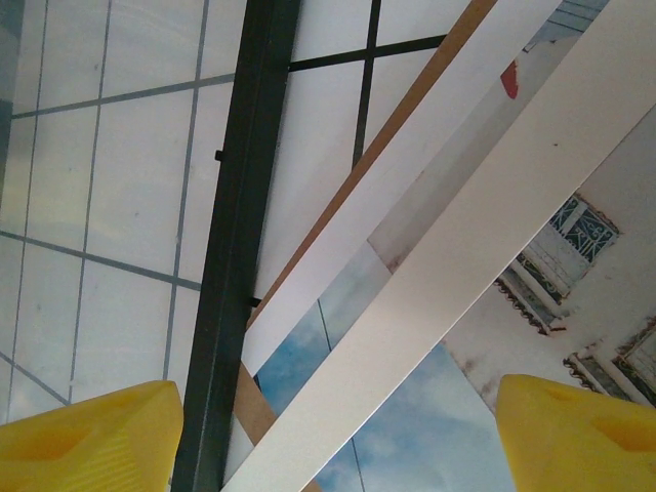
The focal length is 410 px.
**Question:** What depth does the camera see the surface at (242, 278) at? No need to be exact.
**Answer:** 17 cm.

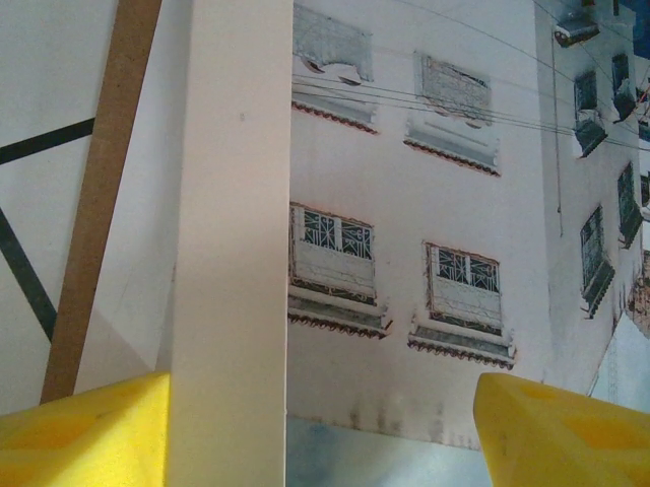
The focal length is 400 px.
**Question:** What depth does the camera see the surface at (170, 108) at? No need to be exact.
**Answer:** 11 cm.

